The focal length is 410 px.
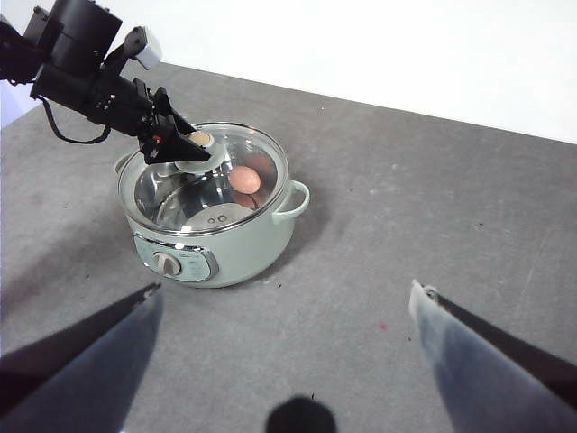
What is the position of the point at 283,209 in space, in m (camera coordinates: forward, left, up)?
(0.553, 0.017, 0.008)

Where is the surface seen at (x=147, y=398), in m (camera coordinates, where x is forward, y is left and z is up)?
(0.498, 0.181, -0.223)

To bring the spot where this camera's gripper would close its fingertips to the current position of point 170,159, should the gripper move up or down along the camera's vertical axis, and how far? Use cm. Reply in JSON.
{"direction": "up", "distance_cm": 9.7}

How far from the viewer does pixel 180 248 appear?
0.51 m

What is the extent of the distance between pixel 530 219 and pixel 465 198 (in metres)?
0.10

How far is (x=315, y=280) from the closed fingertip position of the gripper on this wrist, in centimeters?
47.7

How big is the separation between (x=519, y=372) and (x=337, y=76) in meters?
0.90

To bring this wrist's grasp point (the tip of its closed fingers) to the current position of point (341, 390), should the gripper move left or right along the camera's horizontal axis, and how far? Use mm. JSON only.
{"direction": "right", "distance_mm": 55}

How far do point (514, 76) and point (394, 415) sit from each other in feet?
2.08

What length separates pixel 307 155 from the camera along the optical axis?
79.7 centimetres

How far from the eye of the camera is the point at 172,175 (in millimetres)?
648

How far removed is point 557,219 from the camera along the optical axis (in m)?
0.66

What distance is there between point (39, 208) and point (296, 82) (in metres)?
0.60

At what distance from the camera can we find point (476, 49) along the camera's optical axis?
0.75 meters

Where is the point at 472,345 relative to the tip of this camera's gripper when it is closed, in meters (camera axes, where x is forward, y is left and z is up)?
(-0.035, -0.043, -0.005)

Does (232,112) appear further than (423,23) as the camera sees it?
Yes

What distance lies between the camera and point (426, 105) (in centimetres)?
86.8

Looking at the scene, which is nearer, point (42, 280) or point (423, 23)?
point (42, 280)

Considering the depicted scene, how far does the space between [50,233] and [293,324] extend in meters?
0.45

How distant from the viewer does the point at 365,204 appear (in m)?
0.70

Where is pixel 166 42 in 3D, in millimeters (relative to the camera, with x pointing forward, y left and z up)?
(1045, 331, 442)

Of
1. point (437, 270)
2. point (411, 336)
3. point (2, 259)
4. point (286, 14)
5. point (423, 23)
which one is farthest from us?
point (286, 14)

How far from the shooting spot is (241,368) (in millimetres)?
519

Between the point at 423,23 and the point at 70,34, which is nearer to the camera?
the point at 70,34

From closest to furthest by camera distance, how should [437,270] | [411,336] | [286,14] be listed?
[411,336] < [437,270] < [286,14]

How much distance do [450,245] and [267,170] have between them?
308 mm

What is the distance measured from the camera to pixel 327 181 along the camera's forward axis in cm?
74.7
